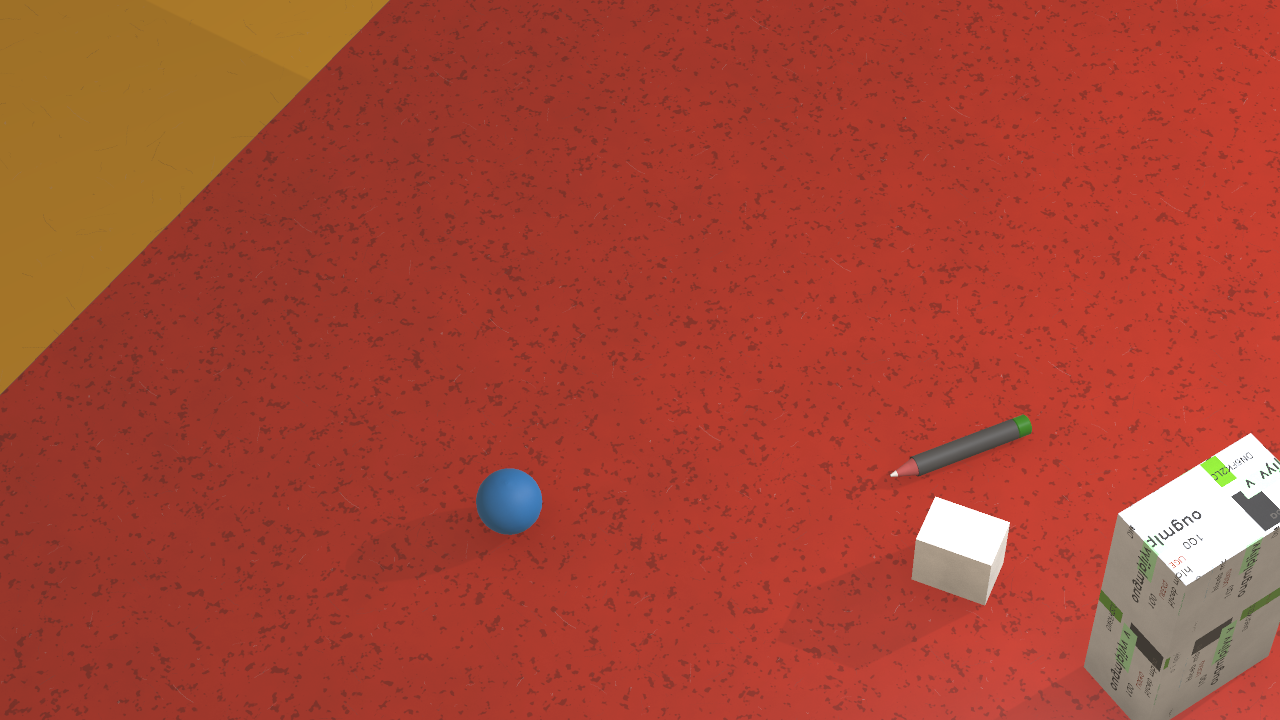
distance camera to the marker at pixel (965, 447): 5.5 feet
distance camera to the surface at (958, 548): 5.2 feet
distance camera to the ball at pixel (509, 501): 5.3 feet
distance camera to the box at pixel (1191, 585): 4.7 feet
distance camera to the block at pixel (960, 550): 5.2 feet
distance camera to the surface at (619, 96): 6.2 feet
the surface at (1153, 116) camera depth: 6.1 feet
the surface at (1104, 661) camera range: 5.1 feet
